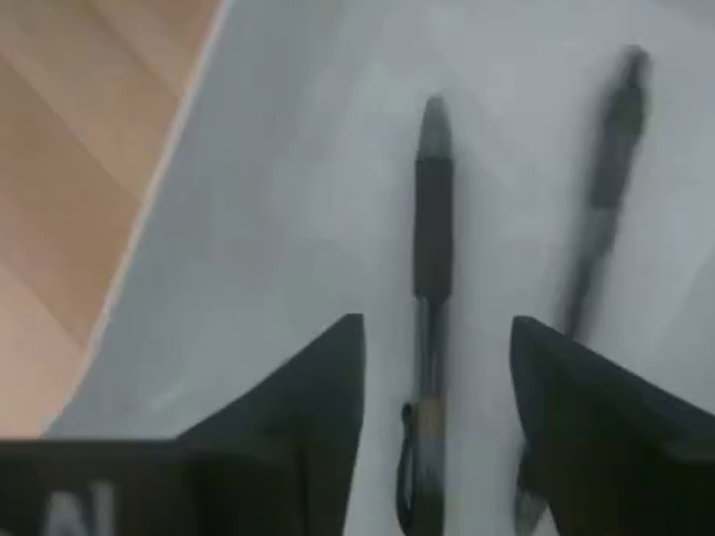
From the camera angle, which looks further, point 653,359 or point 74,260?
point 74,260

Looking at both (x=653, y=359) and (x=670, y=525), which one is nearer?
(x=670, y=525)

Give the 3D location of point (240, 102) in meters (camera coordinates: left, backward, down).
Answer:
(0.035, -0.154, -0.049)

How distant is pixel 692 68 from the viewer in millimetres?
129

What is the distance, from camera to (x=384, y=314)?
151 millimetres

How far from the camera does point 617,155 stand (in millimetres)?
135

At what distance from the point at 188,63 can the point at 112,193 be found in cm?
4.7

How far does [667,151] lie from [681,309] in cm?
4.4

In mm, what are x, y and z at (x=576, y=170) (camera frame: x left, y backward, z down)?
(-61, -138, -27)

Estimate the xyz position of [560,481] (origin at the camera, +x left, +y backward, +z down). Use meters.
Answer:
(-0.034, -0.081, 0.035)

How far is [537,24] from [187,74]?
0.102 meters

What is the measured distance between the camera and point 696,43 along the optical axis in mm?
128

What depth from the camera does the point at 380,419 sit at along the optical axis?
0.509 ft

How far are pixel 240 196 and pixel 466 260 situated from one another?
0.070m

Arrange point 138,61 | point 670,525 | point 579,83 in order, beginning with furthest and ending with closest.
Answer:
point 138,61
point 579,83
point 670,525

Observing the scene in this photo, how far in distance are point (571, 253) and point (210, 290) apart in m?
0.109

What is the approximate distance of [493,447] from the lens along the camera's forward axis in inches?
5.92

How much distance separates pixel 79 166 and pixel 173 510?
6.17 inches

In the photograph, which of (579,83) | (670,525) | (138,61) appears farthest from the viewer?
(138,61)

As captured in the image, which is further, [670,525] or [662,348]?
[662,348]

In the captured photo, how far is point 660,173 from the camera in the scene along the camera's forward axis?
0.439 feet

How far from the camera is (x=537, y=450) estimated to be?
0.090 m

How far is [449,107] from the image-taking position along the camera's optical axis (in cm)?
14.1
